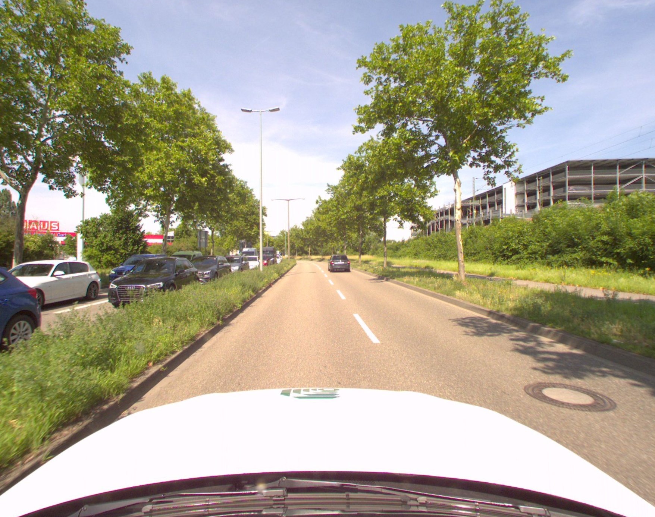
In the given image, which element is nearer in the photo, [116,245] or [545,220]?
[545,220]

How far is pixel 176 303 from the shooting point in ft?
21.9

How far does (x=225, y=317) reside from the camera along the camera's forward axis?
811 centimetres

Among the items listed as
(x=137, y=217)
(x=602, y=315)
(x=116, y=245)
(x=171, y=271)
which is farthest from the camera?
(x=116, y=245)

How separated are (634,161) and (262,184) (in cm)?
9507

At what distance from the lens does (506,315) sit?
8.16 metres

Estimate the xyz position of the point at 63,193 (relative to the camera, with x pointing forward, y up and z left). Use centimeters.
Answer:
(1796, 333, 1383)

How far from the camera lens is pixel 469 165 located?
15.3 meters

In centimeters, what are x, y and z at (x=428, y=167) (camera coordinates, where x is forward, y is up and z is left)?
(1756, 430, -472)

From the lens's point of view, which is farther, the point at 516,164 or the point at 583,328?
the point at 516,164

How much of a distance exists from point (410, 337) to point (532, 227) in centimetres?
2996

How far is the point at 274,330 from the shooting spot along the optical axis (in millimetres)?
7428

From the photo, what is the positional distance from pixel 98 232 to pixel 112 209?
9370mm

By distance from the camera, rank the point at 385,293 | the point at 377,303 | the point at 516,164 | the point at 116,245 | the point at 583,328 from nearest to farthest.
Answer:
the point at 583,328, the point at 377,303, the point at 385,293, the point at 516,164, the point at 116,245

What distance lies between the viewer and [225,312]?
7856 mm

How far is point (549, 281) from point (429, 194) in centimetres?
1180

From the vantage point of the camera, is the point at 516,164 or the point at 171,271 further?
the point at 516,164

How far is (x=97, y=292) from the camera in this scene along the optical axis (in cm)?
1246

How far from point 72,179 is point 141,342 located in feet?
57.5

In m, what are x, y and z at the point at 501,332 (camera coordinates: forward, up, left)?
(7.10, -1.38, -3.25)

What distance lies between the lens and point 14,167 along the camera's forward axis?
15.5 meters

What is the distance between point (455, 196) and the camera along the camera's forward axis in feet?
49.8

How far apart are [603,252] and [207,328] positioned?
75.0ft
